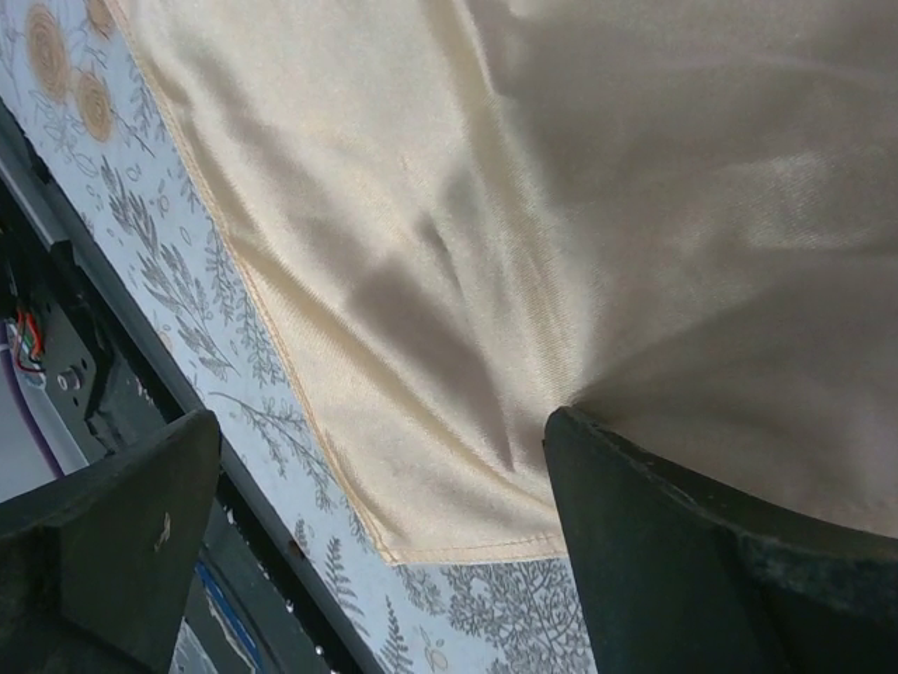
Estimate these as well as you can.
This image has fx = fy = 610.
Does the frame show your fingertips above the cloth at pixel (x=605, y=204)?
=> no
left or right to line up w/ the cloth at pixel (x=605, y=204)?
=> right
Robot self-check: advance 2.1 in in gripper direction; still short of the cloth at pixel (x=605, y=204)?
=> no
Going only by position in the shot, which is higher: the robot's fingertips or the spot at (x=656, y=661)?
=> the robot's fingertips
